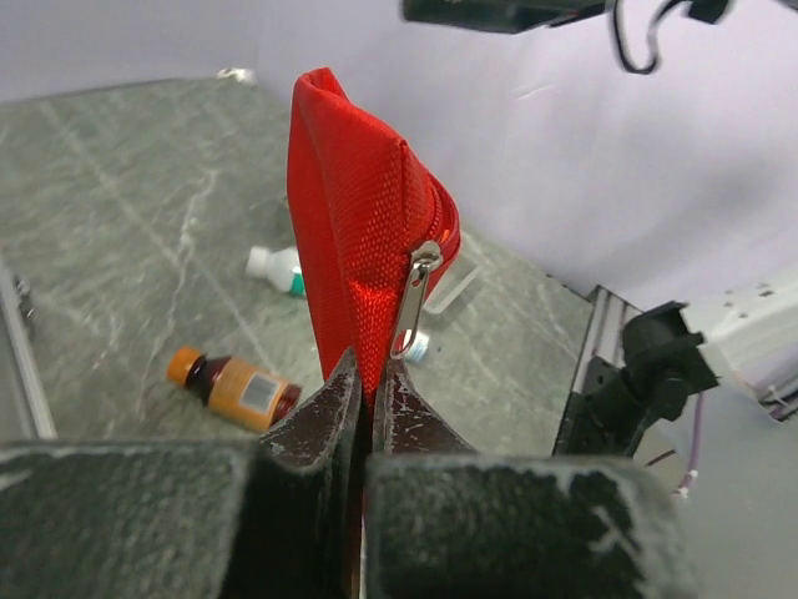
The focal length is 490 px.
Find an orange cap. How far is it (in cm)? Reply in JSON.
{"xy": [183, 358], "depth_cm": 37.2}
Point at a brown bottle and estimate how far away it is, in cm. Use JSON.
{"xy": [247, 396], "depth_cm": 36.1}
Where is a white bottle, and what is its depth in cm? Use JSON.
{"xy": [278, 267], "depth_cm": 48.3}
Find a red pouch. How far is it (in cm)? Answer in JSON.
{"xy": [367, 205], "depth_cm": 12.0}
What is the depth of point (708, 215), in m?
0.66
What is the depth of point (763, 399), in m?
0.71
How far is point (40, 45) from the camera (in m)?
0.57
